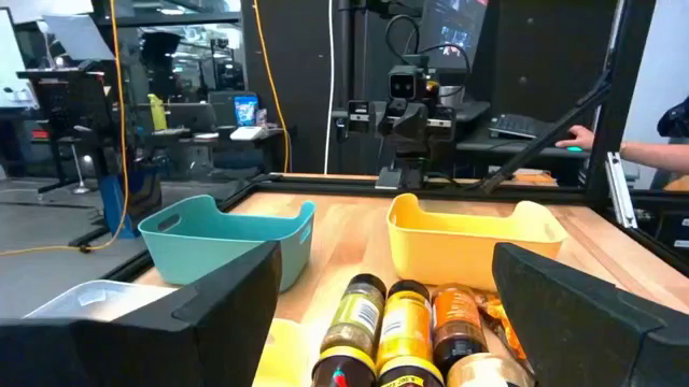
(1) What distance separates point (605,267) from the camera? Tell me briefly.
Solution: From where the picture was taken, point (605,267) is about 0.47 m away.
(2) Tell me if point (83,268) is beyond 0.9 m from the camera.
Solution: Yes
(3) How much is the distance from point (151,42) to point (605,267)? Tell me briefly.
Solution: The 3D distance between point (151,42) and point (605,267) comes to 3.74 m.
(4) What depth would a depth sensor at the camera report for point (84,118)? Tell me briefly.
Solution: Point (84,118) appears at a camera distance of 2.24 m.
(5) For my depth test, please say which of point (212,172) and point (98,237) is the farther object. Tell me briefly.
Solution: Of point (212,172) and point (98,237), the camera is farther from point (212,172).
